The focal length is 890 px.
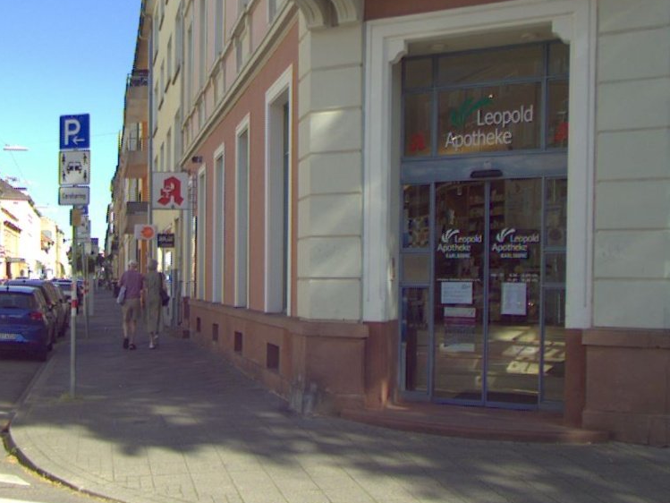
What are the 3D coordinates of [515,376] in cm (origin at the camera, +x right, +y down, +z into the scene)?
(206, 143, 1124)

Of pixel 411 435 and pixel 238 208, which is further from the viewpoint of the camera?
pixel 238 208

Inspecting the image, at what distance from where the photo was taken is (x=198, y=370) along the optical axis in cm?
1295

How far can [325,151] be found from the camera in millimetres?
9033

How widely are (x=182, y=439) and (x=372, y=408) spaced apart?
1.91 meters

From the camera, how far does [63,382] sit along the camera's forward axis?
1191 cm

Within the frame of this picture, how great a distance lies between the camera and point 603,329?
26.7 feet

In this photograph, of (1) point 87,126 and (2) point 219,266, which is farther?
(2) point 219,266

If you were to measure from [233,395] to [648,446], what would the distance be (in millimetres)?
4346

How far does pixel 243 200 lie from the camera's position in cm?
1419

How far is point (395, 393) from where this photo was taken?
9.23 metres

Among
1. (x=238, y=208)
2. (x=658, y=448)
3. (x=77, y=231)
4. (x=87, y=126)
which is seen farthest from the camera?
(x=77, y=231)

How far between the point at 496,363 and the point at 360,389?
128 inches

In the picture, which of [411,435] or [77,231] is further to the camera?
[77,231]

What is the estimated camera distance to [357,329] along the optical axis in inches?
346

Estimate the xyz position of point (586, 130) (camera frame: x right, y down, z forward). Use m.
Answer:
(2.06, -0.98, 8.36)

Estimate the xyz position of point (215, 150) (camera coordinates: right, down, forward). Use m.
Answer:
(-2.33, -1.88, 17.23)

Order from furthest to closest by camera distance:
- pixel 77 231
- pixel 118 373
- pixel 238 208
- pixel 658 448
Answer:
pixel 77 231
pixel 238 208
pixel 118 373
pixel 658 448

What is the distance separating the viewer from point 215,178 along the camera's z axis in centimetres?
1713

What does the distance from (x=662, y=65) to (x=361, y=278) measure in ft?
9.81

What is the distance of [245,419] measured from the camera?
338 inches

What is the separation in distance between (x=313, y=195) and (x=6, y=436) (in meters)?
3.88

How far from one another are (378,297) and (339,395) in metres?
0.98
